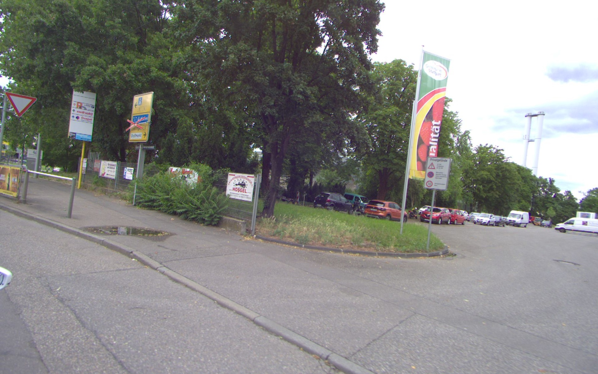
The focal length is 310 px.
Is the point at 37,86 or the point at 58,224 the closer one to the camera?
the point at 58,224

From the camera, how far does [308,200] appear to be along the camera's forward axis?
33367 millimetres

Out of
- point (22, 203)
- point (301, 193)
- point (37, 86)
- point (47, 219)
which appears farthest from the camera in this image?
point (301, 193)

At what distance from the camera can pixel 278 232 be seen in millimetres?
8484

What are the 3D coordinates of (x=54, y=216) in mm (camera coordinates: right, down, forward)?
(-6191, 507, 7749)

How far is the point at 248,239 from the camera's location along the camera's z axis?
7.85 metres

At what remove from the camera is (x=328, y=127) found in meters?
8.97

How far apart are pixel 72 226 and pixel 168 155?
5.36 m

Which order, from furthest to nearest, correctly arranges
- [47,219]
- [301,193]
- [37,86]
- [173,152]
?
[301,193] > [37,86] > [173,152] > [47,219]

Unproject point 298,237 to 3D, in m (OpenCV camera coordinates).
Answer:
(-0.04, 1.09, 8.40)

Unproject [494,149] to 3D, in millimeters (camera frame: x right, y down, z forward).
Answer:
(47948, -11020, 76107)

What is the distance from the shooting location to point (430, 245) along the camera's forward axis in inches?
407

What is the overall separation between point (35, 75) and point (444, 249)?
23.9 meters

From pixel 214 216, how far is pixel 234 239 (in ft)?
5.39

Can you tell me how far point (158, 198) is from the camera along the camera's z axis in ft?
34.3

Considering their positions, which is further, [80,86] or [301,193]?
[301,193]

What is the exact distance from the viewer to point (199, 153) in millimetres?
11254

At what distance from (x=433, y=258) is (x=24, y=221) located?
10.7m

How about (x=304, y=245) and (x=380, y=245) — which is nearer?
(x=304, y=245)

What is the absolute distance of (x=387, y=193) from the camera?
1669 inches

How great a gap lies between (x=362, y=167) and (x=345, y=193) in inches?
203

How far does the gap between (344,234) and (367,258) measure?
1903 millimetres

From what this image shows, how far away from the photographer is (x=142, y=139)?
1141cm
